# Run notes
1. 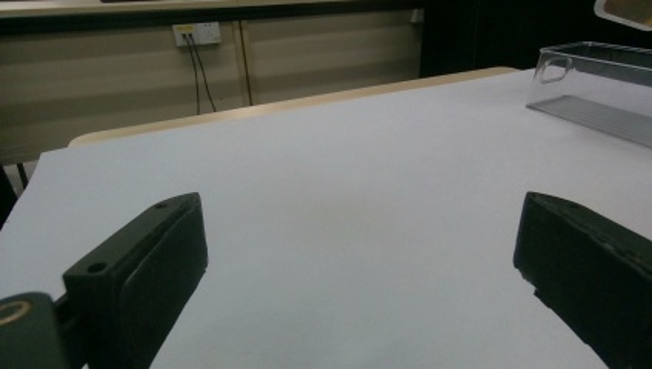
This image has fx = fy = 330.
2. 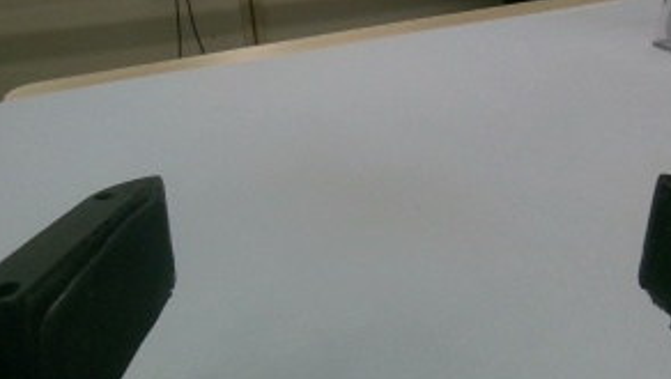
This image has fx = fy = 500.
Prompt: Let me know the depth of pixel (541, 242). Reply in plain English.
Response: From the viewpoint of this photo, pixel (541, 242) is 235 millimeters away.

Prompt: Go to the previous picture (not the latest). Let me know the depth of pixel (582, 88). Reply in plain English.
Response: Measured from the camera, pixel (582, 88) is 375 millimeters away.

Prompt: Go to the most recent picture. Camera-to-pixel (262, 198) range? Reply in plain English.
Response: In camera coordinates, pixel (262, 198) has a depth of 276 millimeters.

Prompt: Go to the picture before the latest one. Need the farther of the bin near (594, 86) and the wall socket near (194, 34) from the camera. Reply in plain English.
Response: Measured from the camera, the farther of the bin near (594, 86) and the wall socket near (194, 34) is the wall socket.

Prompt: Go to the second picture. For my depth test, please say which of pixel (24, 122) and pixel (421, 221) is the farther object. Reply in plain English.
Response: In terms of distance to the camera, between pixel (24, 122) and pixel (421, 221) the larger belongs to pixel (24, 122).

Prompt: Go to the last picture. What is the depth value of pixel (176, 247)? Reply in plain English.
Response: In camera coordinates, pixel (176, 247) has a depth of 250 millimeters.

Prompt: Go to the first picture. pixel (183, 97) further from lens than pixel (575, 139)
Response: yep

